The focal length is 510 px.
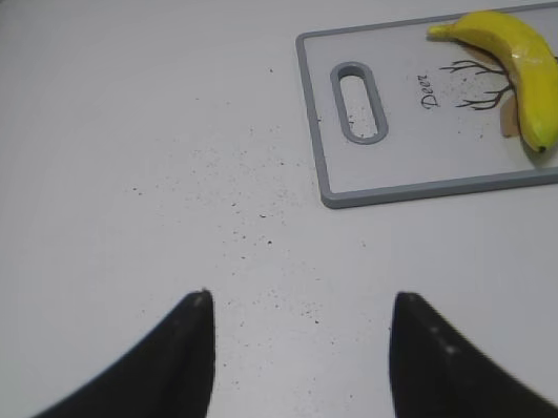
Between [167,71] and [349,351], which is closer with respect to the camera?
[349,351]

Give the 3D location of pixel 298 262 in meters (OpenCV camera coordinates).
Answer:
(0.015, 0.040, 0.386)

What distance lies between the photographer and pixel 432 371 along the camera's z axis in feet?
0.300

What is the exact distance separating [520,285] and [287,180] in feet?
0.636

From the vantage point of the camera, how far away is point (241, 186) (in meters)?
0.434

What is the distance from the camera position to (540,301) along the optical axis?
34.9 cm

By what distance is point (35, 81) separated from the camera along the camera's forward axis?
54.3 cm

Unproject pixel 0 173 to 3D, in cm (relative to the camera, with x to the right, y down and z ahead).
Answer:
(-24.7, -3.2, 46.8)

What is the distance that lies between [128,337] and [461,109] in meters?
0.332

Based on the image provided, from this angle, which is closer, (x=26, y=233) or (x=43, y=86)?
(x=26, y=233)

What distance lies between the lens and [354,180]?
41.9 centimetres

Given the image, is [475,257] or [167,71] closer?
[475,257]

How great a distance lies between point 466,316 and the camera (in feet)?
1.144

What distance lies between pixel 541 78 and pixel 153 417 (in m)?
0.445

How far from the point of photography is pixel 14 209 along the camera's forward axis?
0.442 m

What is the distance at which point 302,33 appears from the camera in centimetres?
55.3

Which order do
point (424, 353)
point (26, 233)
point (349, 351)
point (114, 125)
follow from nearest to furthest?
point (424, 353) < point (349, 351) < point (26, 233) < point (114, 125)

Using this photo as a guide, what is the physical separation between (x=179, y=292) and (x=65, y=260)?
0.097 metres

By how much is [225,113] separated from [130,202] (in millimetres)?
123

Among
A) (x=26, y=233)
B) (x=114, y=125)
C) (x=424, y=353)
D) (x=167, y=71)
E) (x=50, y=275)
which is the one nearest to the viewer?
(x=424, y=353)

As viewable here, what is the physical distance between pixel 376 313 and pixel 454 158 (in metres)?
0.153

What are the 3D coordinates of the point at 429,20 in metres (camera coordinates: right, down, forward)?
(0.157, -0.197, 0.532)

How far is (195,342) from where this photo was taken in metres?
0.100
